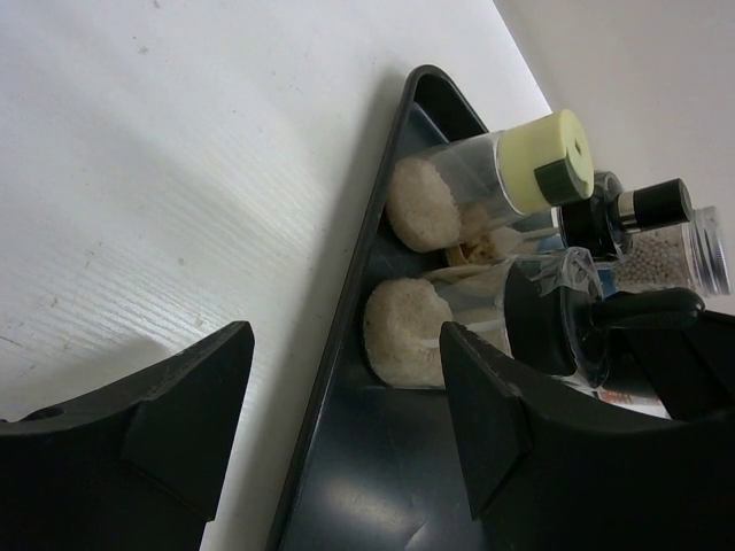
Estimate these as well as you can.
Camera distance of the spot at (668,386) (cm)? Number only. 19.6
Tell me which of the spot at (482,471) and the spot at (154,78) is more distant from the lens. spot at (154,78)
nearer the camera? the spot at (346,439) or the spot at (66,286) spot at (66,286)
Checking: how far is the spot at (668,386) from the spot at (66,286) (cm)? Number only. 24.4
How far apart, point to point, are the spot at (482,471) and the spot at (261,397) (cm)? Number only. 11.9
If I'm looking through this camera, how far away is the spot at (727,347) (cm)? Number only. 18.7
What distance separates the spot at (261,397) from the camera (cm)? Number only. 19.6
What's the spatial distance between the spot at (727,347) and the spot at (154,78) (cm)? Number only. 26.4
